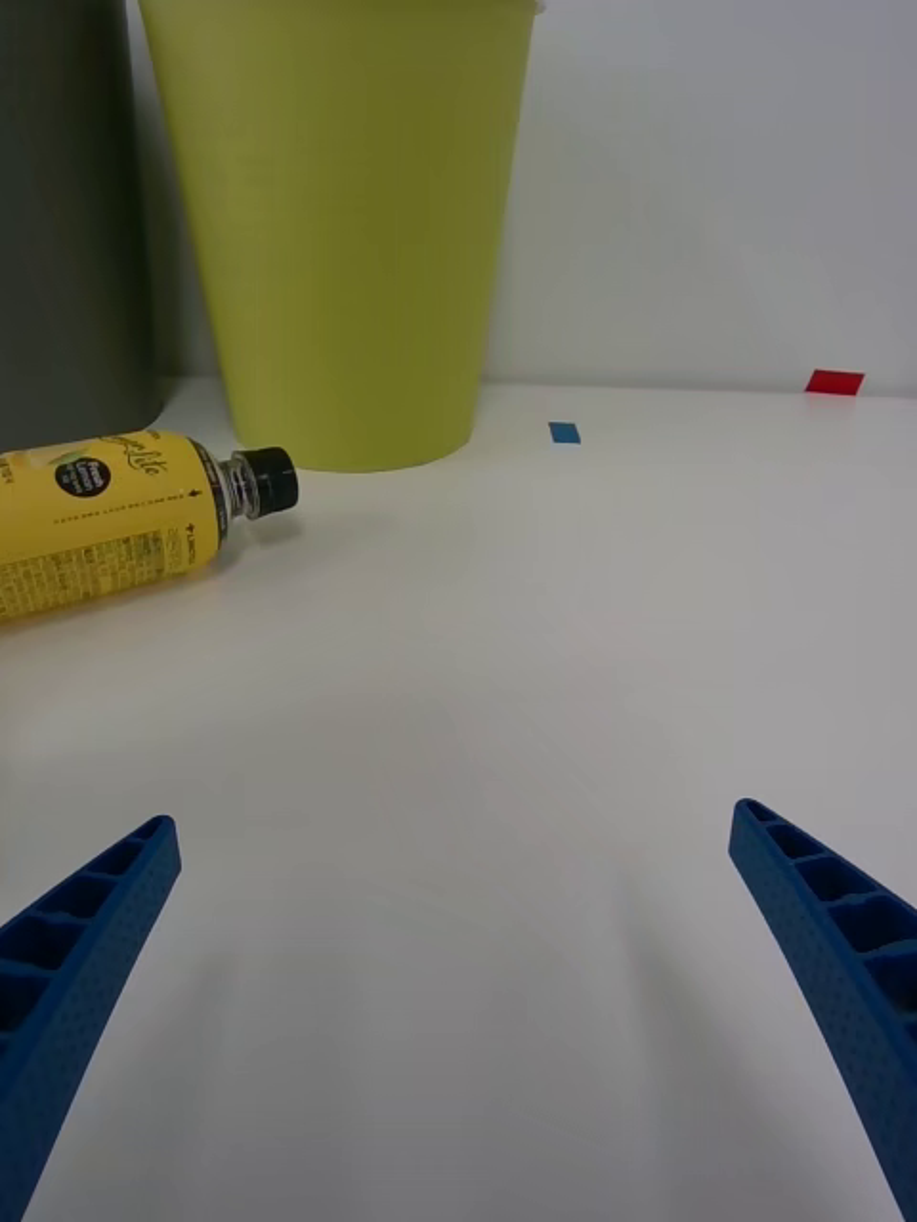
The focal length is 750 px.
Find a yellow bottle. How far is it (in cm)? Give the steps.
Pixel: (104, 516)
Endpoints: (129, 435), (154, 582)
Apparent span = √((154 - 129)² + (582 - 435)²) = 149 px
True span ≈ 6.2 cm
Depth = focal length × true span / apparent span = 750 × 6.2 / 149 = 31.2 cm
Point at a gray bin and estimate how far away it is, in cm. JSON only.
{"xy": [75, 277], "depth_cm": 40.5}
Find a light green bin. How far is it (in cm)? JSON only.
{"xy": [344, 210], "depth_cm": 35.6}
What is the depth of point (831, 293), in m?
0.570
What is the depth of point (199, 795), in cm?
23.7
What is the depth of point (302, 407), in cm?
42.0
